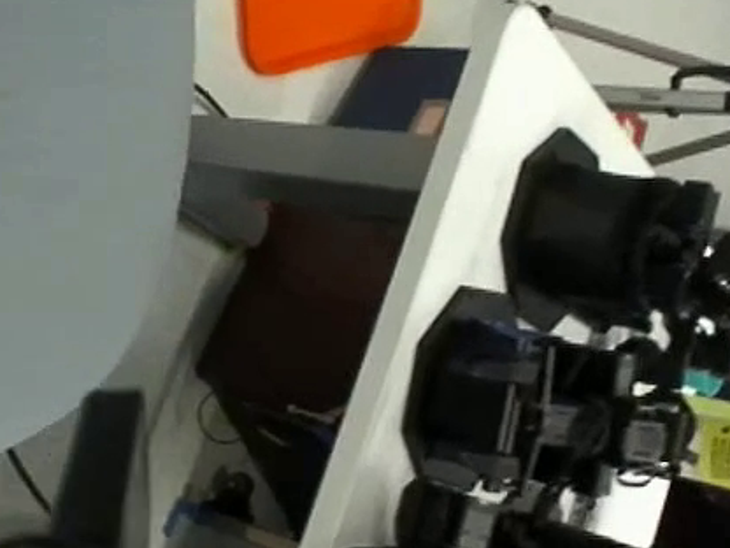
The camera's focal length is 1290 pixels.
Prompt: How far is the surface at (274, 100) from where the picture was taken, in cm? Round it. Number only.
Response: 172

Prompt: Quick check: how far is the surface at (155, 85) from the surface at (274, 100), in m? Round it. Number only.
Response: 0.99

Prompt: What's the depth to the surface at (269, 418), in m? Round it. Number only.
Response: 1.53

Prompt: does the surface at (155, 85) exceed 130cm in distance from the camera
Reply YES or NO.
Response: NO

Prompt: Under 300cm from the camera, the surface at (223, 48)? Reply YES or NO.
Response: YES

